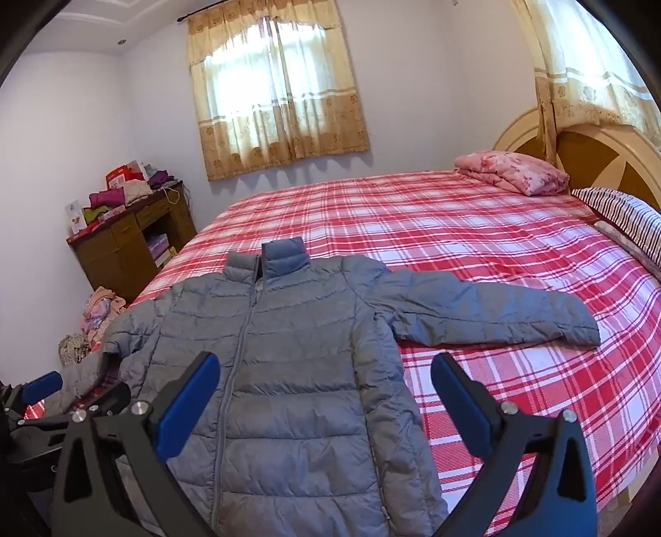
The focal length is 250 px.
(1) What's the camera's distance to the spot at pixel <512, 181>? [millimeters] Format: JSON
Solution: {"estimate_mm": 808}
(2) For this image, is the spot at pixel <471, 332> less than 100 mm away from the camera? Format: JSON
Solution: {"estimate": false}
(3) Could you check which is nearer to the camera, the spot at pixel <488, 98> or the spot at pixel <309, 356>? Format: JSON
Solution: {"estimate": "spot at pixel <309, 356>"}
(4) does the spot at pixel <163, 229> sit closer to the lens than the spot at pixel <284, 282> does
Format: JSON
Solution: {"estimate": false}
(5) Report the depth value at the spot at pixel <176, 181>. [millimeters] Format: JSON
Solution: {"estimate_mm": 1964}
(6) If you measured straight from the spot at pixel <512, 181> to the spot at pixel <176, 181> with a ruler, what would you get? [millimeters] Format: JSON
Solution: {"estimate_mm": 2535}
